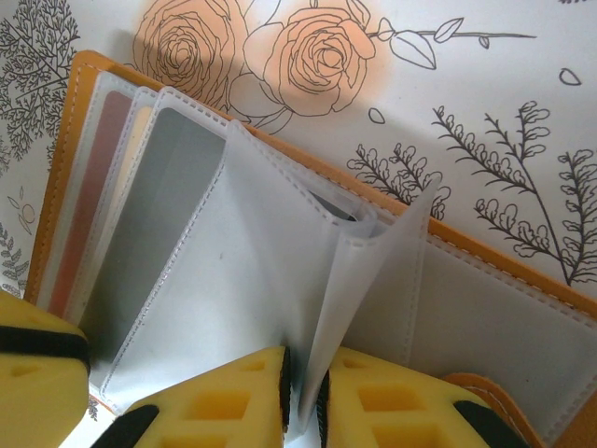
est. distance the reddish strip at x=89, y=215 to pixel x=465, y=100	105 millimetres
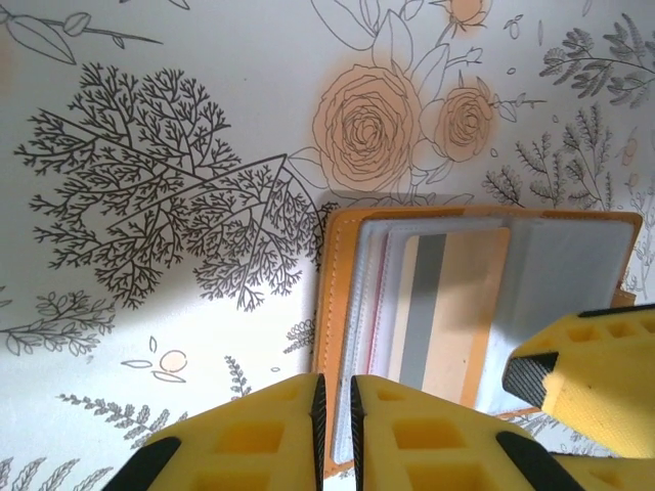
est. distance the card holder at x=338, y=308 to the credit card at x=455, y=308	53 millimetres
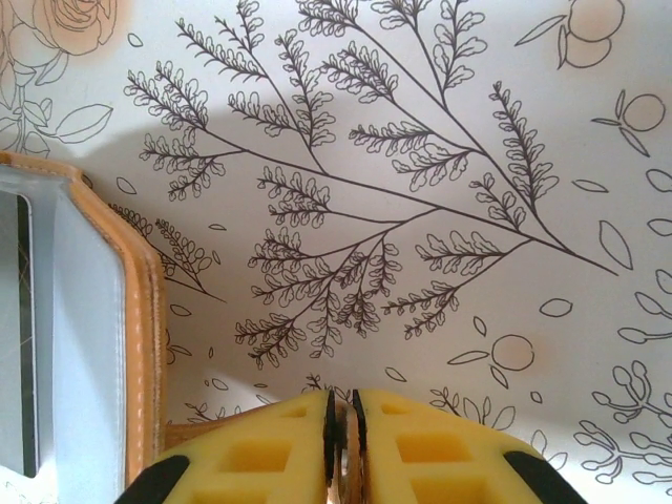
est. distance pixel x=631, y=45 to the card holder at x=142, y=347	109 millimetres
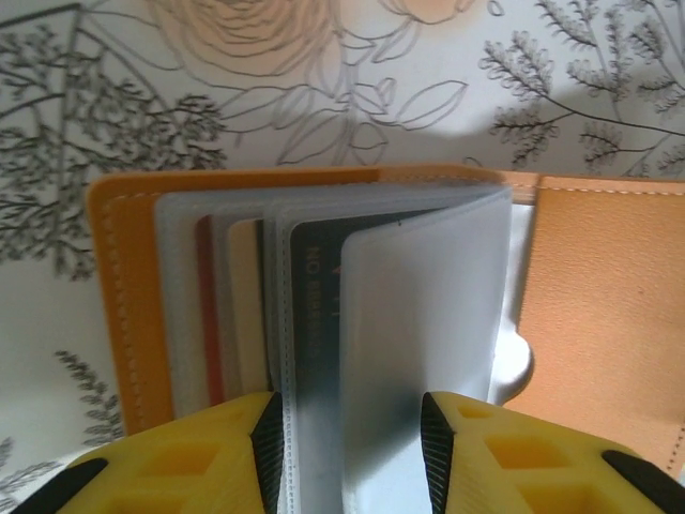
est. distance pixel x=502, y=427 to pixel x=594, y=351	52 millimetres
